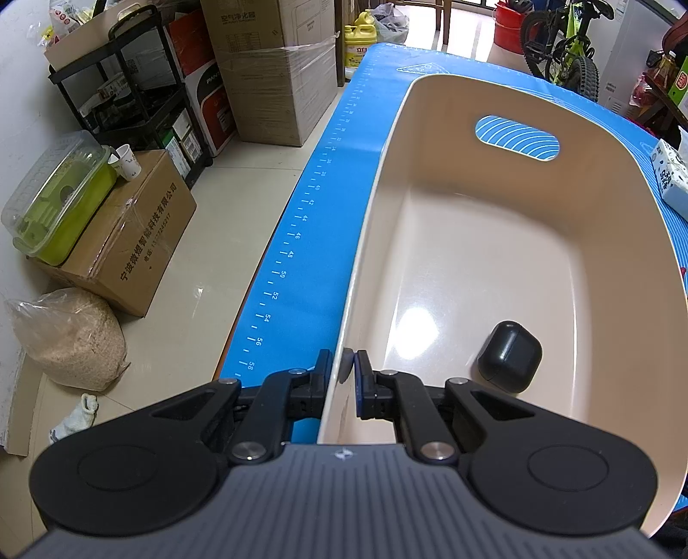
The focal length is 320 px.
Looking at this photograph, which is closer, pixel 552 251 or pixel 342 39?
pixel 552 251

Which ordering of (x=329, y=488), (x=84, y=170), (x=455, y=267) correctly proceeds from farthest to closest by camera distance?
(x=84, y=170)
(x=455, y=267)
(x=329, y=488)

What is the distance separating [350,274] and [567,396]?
0.208m

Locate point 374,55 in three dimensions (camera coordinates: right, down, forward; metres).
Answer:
(0.051, -0.388, 0.448)

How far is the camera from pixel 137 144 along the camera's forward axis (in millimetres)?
692

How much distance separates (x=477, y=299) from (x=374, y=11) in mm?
1780

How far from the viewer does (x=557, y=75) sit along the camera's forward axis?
2.091 ft

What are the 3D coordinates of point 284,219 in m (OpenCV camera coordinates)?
(-0.055, -0.056, 0.283)

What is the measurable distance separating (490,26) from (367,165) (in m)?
2.621

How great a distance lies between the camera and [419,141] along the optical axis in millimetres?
247

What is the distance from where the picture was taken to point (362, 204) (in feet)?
0.954

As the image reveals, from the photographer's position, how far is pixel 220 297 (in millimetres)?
751

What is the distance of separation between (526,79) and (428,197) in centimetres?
40.9

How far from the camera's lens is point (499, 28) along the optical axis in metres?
1.380

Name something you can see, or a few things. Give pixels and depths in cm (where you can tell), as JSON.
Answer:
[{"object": "black case", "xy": [510, 356], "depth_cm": 19.4}, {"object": "shelf", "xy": [142, 95]}, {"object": "beige bin", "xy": [473, 241], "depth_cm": 26.5}]

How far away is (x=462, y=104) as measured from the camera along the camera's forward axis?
0.220 m

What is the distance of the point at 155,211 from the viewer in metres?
0.703

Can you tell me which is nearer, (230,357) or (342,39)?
(230,357)
